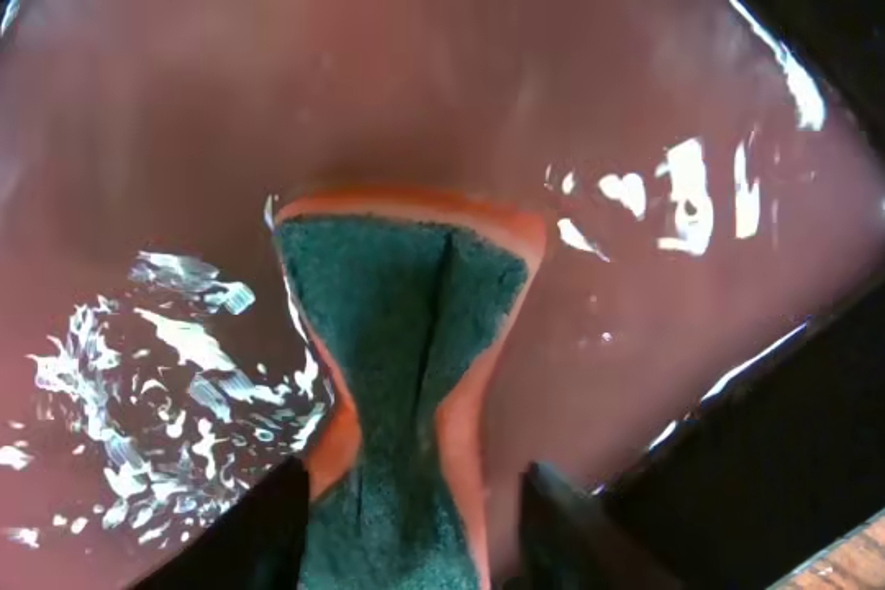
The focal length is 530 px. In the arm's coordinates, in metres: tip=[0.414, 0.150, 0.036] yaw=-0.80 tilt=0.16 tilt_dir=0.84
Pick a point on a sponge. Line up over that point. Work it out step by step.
Sponge: pixel (399, 328)
Where the gripper would land: (411, 464)
Error right in the picture: about -0.002 m
Error up in the picture: about 0.027 m
Picture right, in the arm's axes = (cos(yaw), sin(yaw)) = (cos(-0.80), sin(-0.80)) = (0.697, -0.717)
Picture up, in the arm's axes = (-sin(yaw), cos(yaw)) = (0.717, 0.697)
Move = error right * picture right + error up * picture up = -0.002 * (0.697, -0.717) + 0.027 * (0.717, 0.697) = (0.018, 0.020) m
Target = tip + move = (0.414, 0.150) + (0.018, 0.020) = (0.432, 0.170) m
Distance to move = sqrt(0.018^2 + 0.020^2) = 0.027 m
Lined up already (within 0.02 m)? 0.027 >= 0.02, so no
